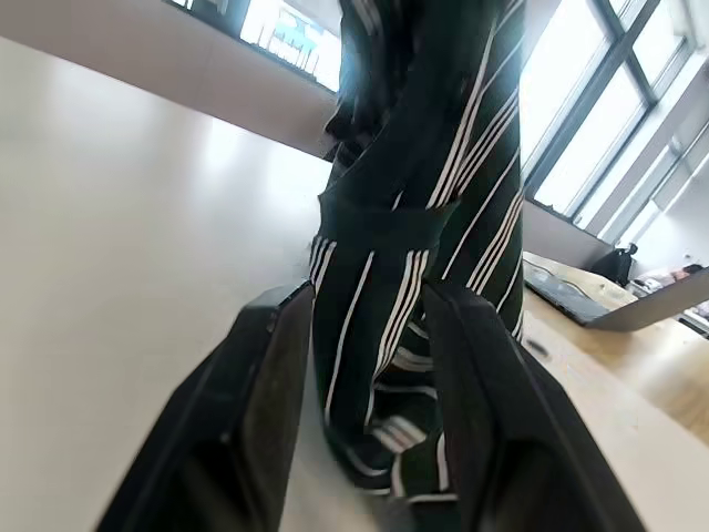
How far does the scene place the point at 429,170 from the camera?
0.130m

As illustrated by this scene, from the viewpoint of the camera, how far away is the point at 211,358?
0.207ft

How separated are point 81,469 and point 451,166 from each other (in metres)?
0.175

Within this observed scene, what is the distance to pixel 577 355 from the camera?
0.410 metres

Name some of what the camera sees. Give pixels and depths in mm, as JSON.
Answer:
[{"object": "hanging cloth", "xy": [410, 256], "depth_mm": 137}]

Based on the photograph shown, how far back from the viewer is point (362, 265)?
0.137m

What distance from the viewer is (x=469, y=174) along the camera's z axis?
0.143 meters

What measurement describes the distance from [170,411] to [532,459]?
0.061 meters

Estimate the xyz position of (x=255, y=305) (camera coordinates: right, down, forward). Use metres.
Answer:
(-0.023, 0.005, 0.076)

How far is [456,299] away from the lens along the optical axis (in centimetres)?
7.8

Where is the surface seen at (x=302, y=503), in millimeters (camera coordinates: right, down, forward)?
(-21, 85, 130)

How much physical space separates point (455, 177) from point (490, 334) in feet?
0.293

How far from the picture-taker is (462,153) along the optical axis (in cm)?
13.4

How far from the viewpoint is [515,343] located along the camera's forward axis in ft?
0.218

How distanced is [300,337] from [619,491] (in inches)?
2.54
